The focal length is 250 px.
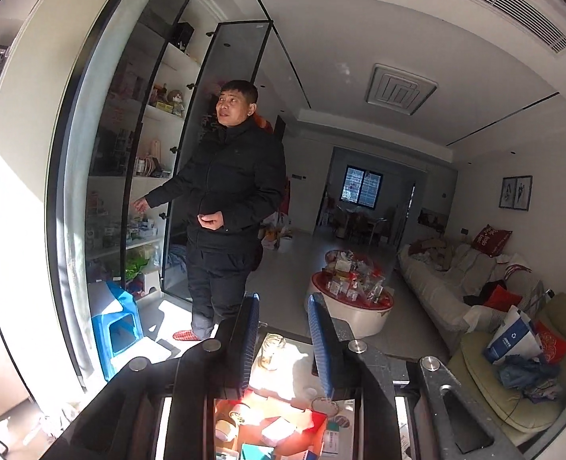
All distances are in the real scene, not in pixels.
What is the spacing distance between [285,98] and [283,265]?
8.500 ft

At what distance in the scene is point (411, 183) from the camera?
538.0 centimetres

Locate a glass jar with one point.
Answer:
(272, 353)

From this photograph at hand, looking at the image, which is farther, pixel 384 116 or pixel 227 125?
pixel 384 116

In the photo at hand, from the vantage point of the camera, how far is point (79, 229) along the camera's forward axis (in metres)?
0.61

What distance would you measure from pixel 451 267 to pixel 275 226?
9.473 ft

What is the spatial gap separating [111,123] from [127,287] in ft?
3.50

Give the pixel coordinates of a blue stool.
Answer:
[117,327]

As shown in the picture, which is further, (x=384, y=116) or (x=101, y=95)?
(x=384, y=116)

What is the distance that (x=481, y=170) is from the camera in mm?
2909

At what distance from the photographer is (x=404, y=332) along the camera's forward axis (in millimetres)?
2017

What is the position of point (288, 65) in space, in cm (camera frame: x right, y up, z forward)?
(6.5, 195.8, 243.2)

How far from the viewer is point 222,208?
3.432 feet

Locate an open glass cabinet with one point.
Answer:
[147, 160]

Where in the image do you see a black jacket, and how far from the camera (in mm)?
(230, 184), 1022 mm

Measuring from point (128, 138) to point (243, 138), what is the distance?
730 mm

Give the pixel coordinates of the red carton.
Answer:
[249, 433]

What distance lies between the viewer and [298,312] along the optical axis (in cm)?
212.1

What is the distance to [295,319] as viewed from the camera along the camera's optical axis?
6.494ft

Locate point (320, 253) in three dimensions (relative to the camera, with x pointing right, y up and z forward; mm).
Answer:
(652, -406, 4262)

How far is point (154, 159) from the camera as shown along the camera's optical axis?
1.41m

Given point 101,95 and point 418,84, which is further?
point 418,84
